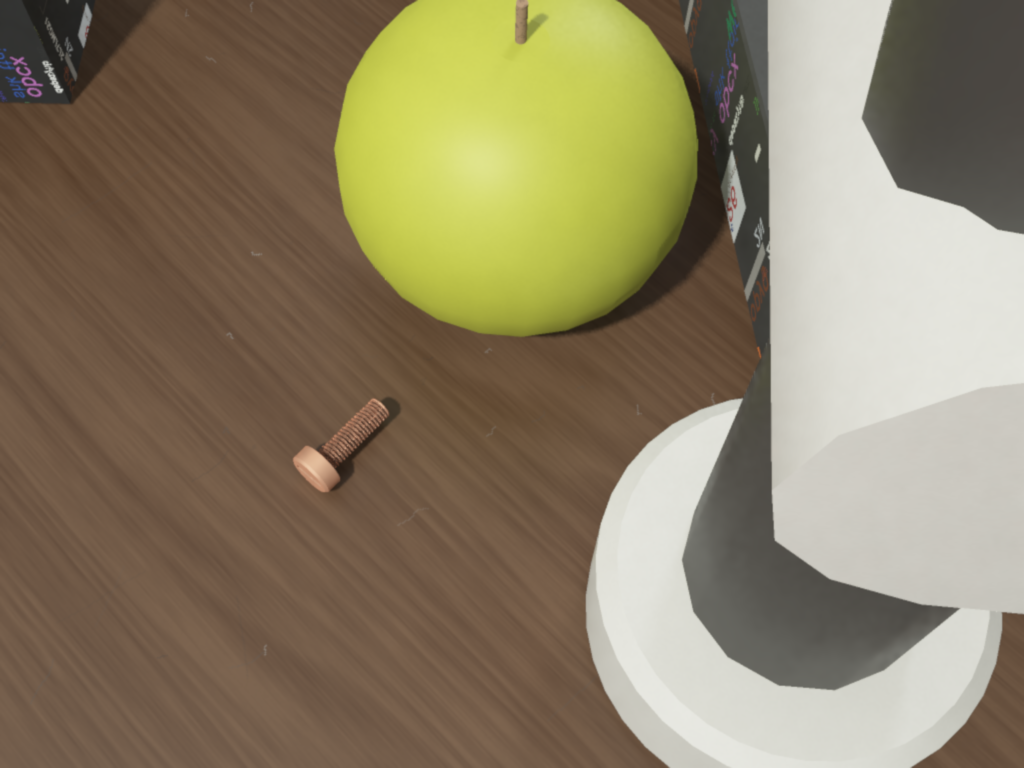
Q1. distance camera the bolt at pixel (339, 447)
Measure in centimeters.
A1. 27.6

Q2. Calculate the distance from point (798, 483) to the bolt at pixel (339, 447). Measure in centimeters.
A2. 17.5

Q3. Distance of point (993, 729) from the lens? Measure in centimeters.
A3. 25.7

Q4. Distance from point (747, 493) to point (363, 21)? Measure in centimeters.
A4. 22.3

